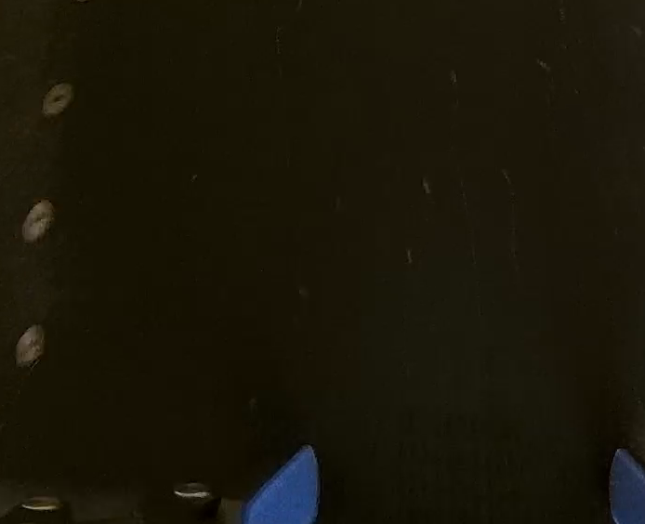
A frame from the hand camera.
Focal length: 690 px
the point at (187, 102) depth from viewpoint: 177 mm
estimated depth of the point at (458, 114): 162 mm
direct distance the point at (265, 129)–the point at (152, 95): 35 mm
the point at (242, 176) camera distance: 168 mm
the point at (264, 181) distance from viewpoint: 167 mm
